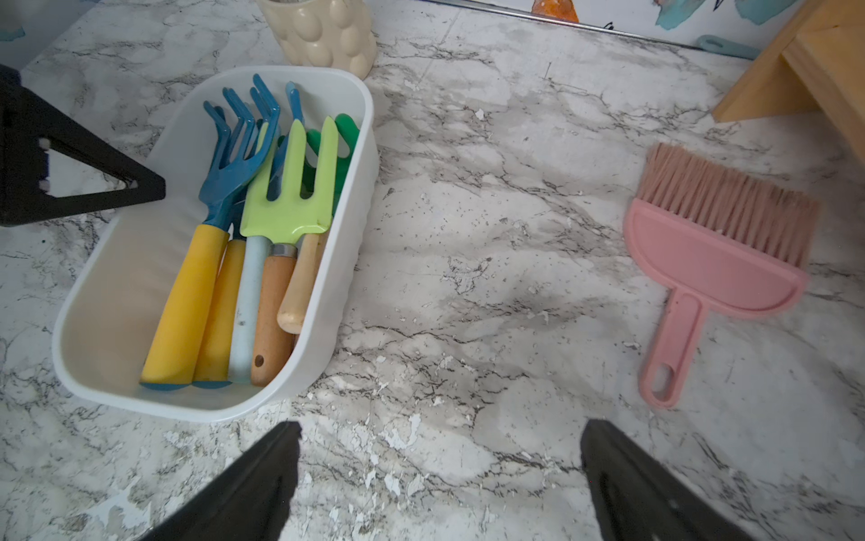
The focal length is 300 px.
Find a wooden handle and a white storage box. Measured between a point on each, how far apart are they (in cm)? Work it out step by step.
Wooden handle: pixel (295, 301), depth ≈ 18.1 cm
White storage box: pixel (112, 307), depth ≈ 18.9 cm
Gap across the image ≈ 11.9 cm
Depth gap = 18.9 - 18.1 = 0.8 cm
Total distance = √(gap across the image² + depth gap²) = √(11.9² + 0.8²) = 11.9 cm
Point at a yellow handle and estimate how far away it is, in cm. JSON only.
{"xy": [169, 365], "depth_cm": 17.6}
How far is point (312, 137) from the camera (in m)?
0.238
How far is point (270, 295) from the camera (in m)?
0.194
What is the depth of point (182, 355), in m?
0.181
